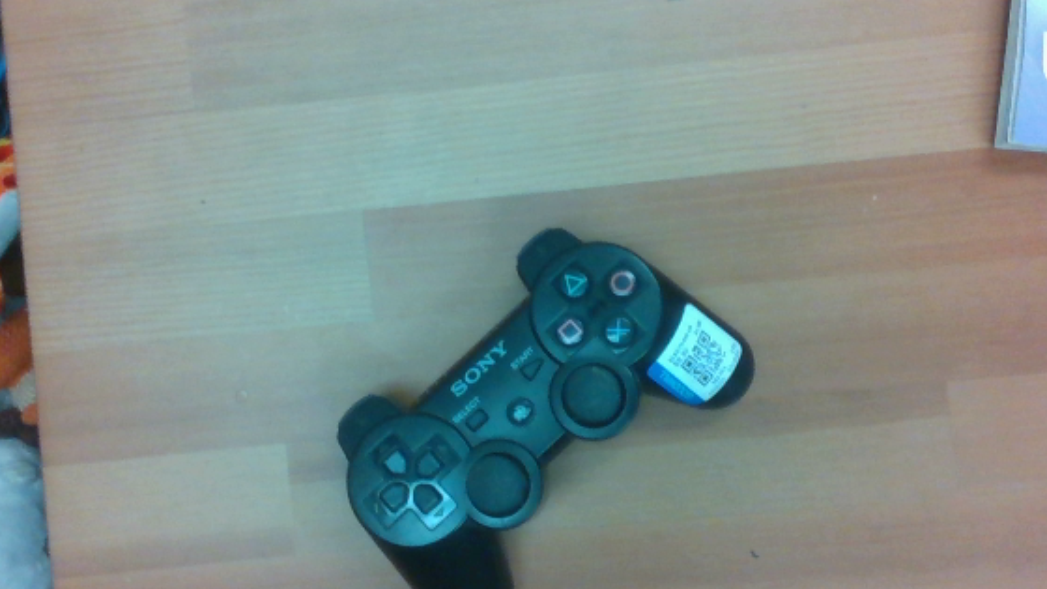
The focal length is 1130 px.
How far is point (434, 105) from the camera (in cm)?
43.3
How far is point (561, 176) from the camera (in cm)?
43.1
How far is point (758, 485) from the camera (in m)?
0.43
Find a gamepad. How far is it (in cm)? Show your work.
Pixel: (445, 474)
Opposite edges: (385, 553), (673, 283)
Apparent size = √((673 - 385)² + (553 - 283)²) = 395 px
Physical size ≈ 13.7 cm
Distance from the camera = focal length · physical size / apparent size = 1130 · 13.7 / 395 = 39.2 cm
